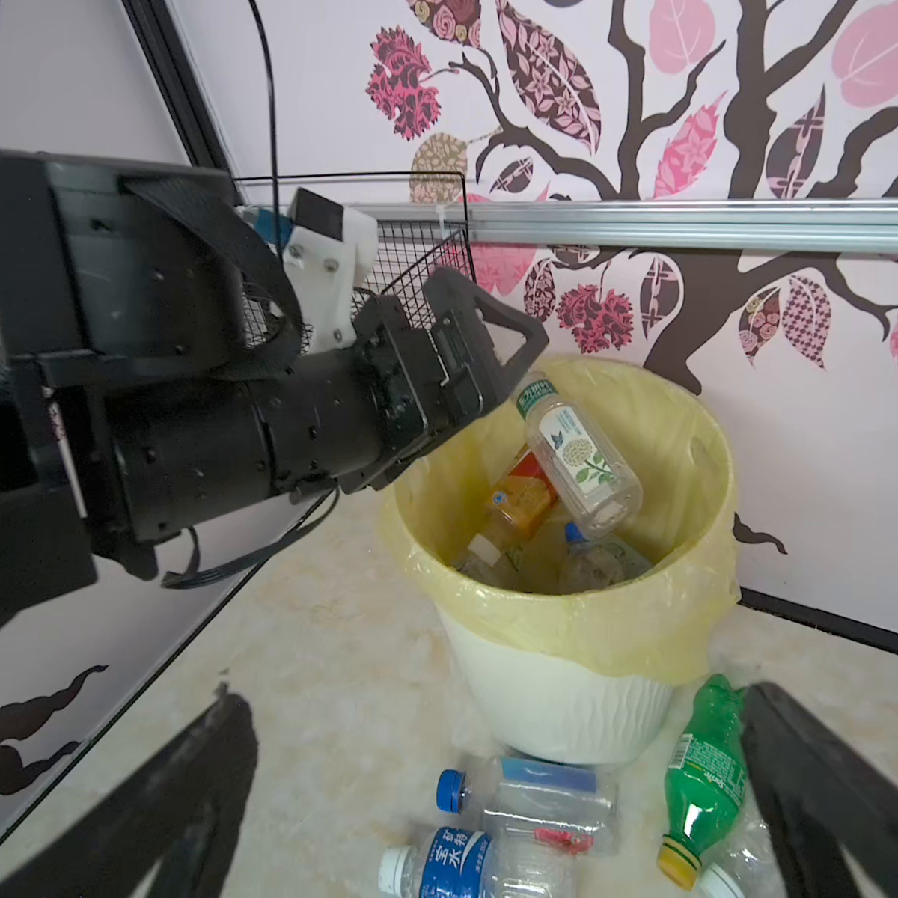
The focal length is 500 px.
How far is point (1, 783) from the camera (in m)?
0.563
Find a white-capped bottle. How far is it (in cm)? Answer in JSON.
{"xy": [595, 481], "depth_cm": 38.9}
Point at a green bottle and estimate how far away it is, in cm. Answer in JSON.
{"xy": [705, 783], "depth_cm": 42.3}
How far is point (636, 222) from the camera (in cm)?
43.0
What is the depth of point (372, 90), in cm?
50.3
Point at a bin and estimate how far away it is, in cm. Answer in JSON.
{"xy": [575, 665], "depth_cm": 34.0}
